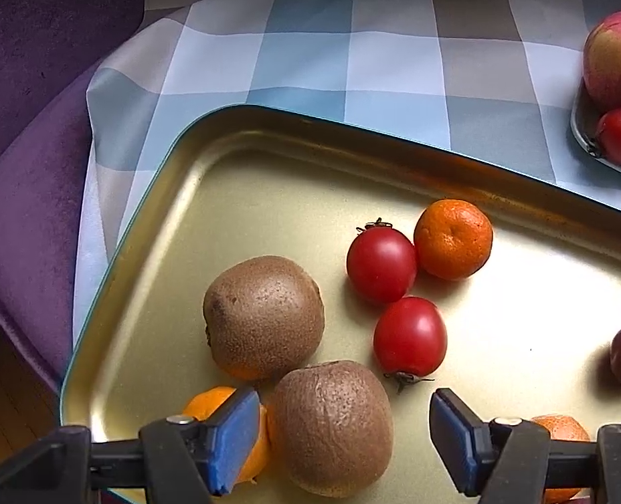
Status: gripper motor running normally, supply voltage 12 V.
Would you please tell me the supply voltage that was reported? 12 V
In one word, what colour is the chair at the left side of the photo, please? Purple
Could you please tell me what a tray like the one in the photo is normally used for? Carrying or serving food
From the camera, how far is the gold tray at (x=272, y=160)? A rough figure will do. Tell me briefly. Around 0.29 m.
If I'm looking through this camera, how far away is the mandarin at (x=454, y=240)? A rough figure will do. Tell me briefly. Maybe 0.23 m.
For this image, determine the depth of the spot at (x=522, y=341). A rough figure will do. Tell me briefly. Roughly 0.23 m from the viewpoint.
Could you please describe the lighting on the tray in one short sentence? Bright light reflects off the right side of the tray, making it look pale there.
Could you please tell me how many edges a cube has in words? Twelve edges
